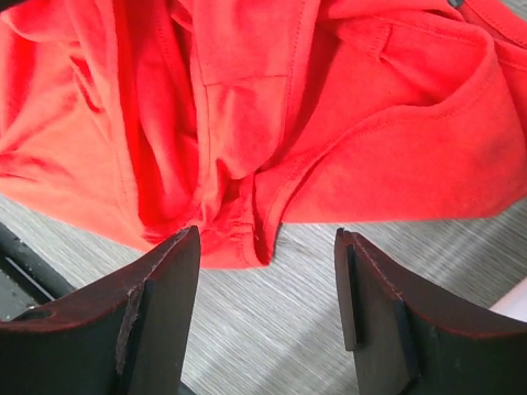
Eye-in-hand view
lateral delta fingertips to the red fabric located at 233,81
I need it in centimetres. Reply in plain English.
Looks like 2 centimetres to the left.

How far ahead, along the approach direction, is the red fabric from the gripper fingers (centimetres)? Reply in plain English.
Roughly 11 centimetres ahead of the tips.

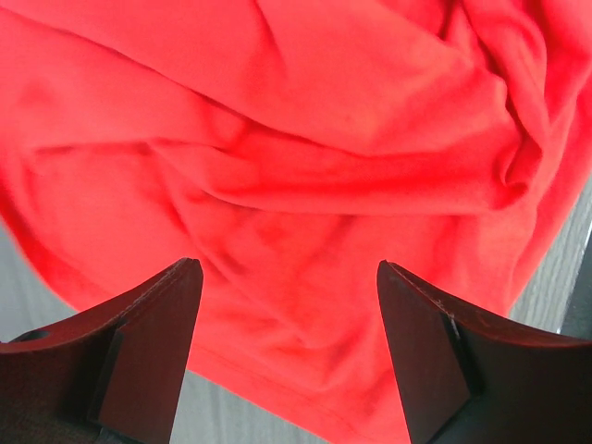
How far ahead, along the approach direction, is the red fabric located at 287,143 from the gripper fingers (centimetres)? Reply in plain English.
Roughly 8 centimetres ahead of the tips.

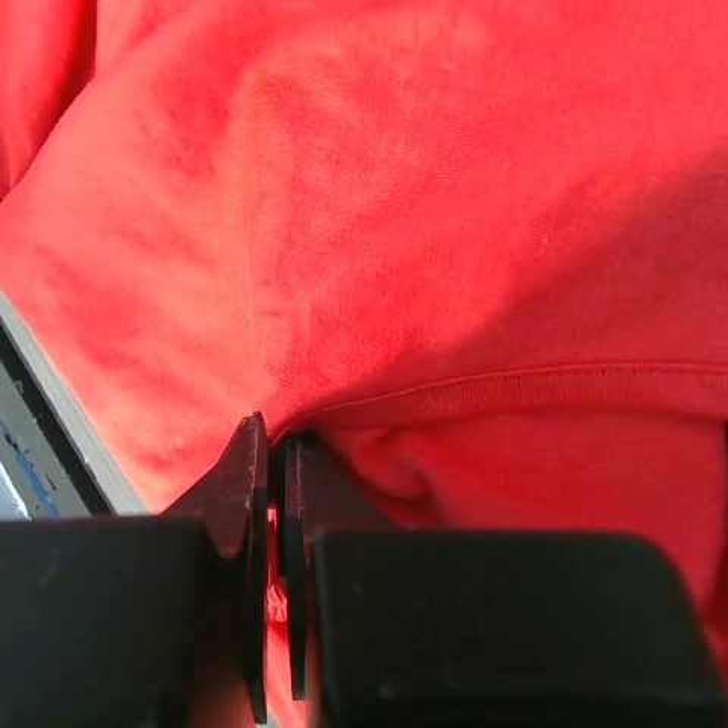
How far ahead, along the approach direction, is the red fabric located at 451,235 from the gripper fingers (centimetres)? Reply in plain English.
Roughly 1 centimetre ahead of the tips.

